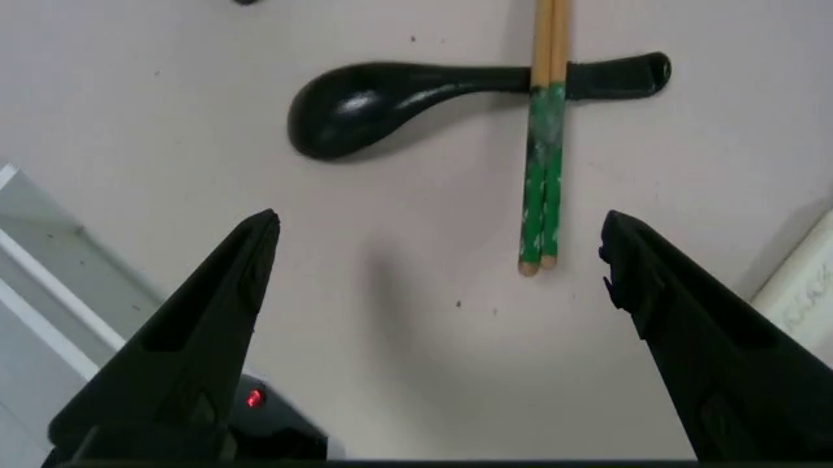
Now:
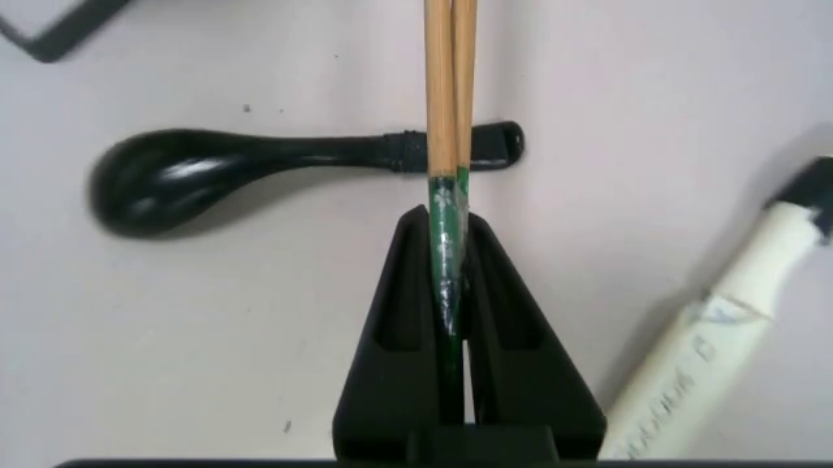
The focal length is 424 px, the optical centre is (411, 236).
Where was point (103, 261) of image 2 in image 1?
[287, 182]
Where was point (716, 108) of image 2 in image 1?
out of view
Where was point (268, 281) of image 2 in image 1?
[426, 201]
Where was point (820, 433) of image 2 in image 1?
out of view
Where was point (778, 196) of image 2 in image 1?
out of view
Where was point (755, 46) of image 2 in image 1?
out of view
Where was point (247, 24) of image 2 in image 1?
out of view
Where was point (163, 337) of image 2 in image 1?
[339, 245]
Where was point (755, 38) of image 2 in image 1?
out of view
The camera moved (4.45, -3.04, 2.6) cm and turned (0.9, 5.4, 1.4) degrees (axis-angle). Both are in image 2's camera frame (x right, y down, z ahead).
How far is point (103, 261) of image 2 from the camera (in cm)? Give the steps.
In image 1: (287, 182)
Lens distortion: small
With the camera's turn undone = (287, 182) rotated by (-0.9, -5.4, -1.4) degrees = (241, 191)
Disparity in x = 241 - 103 = 138 px
Pixels from centre = 241 - 411 = -170 px
Depth = (focal length * move right - pixels from centre * move ahead) / disparity = (424 * 4.45 - (-170) * 2.6) / 138 = (1886.8 - (-442)) / 138 = 2328.8 / 138 = 16.9 cm
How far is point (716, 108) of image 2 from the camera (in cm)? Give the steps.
In image 1: out of view, so can't triangulate
Depth by eye ~ 19.4 cm
